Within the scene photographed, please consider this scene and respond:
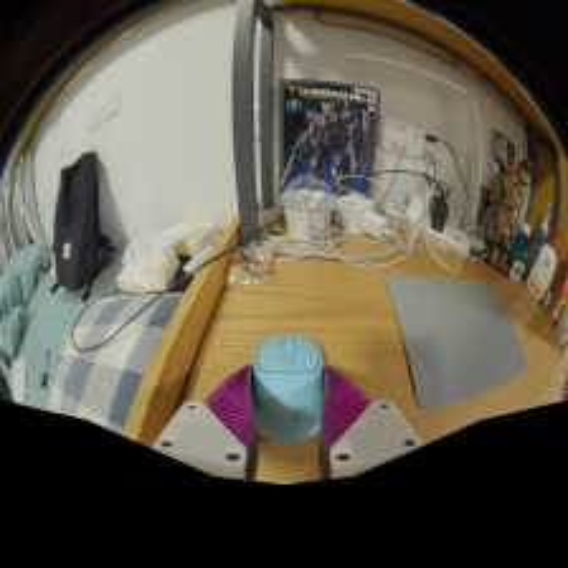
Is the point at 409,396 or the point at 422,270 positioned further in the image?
the point at 422,270

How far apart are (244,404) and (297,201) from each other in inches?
11.83

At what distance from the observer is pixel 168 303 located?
310 mm

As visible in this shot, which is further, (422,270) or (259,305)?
(422,270)

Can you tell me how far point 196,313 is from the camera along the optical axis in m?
0.227

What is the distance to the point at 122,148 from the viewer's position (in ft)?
1.446

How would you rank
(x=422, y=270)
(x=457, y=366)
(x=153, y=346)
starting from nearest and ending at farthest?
1. (x=457, y=366)
2. (x=153, y=346)
3. (x=422, y=270)

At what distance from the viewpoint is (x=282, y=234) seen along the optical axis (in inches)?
15.44

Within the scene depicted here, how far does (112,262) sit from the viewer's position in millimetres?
605

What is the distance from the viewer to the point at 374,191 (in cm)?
46.8

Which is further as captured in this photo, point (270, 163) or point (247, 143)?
point (270, 163)

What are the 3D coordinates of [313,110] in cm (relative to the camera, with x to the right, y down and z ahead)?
(5.4, -32.5, 31.9)

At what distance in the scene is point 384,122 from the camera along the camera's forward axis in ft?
1.193

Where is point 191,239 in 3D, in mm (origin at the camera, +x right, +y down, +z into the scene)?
(-224, -105, 494)

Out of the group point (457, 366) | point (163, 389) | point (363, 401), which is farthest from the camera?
point (457, 366)

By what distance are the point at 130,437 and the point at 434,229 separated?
0.579 meters

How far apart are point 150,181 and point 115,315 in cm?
44.3

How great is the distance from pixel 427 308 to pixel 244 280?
0.850ft

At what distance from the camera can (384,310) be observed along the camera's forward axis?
0.264 m

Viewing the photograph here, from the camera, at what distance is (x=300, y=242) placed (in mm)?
369

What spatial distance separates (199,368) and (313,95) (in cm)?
47.2

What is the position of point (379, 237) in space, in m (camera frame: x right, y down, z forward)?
(0.177, -0.087, 0.384)

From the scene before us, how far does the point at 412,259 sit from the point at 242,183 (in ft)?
1.030
